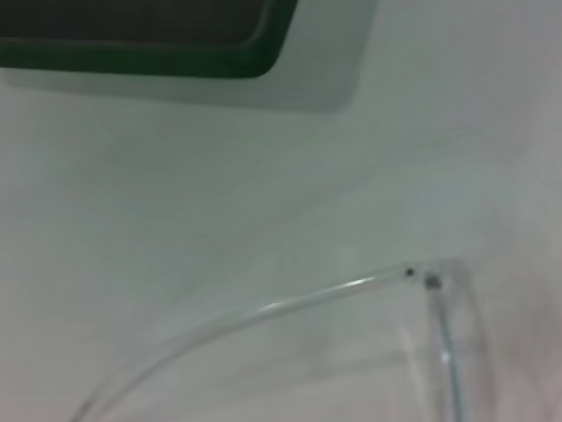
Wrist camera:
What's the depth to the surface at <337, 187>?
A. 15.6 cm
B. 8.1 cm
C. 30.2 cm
C.
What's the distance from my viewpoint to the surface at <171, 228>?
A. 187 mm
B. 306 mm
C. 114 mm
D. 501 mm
B.
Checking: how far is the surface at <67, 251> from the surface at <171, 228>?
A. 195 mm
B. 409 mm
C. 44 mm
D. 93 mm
C.
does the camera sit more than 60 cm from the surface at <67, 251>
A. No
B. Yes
A.
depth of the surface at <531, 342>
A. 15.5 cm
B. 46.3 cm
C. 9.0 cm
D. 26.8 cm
D.
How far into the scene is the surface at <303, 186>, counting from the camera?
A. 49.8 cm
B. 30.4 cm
B.
